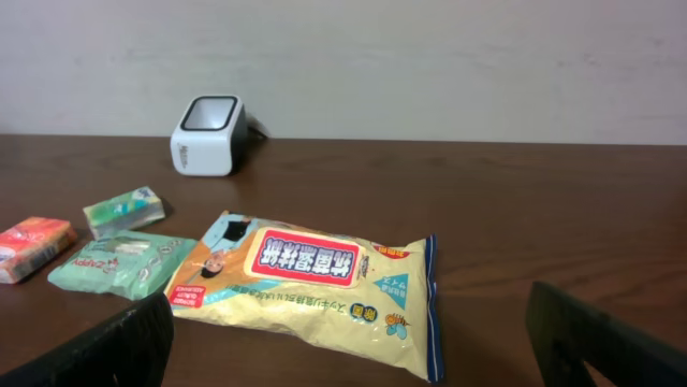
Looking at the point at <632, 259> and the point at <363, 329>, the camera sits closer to the point at <363, 329>.
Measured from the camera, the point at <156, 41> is 55 cm away.
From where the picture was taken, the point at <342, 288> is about 26 cm away.
